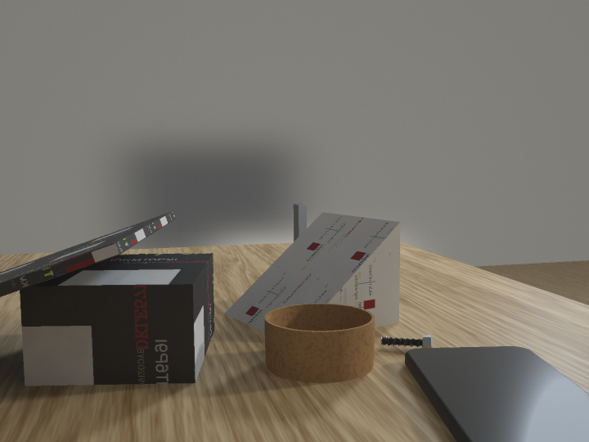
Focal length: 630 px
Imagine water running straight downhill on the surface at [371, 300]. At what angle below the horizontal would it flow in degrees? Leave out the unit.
90
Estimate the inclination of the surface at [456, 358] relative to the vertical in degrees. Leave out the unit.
90
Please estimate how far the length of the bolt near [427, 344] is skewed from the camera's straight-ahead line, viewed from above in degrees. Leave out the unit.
79
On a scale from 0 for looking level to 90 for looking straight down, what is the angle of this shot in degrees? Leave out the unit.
6
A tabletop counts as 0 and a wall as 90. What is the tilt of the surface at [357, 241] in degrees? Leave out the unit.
38
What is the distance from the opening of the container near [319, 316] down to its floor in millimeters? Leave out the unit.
22
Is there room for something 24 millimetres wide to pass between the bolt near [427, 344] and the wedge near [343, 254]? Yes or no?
yes
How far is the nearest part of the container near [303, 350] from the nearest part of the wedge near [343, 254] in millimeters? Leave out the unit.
10
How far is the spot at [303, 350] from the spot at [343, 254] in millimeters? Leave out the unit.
133
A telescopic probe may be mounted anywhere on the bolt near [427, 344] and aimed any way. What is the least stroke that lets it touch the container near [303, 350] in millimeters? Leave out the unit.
16
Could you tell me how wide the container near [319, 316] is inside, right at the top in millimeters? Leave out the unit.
61
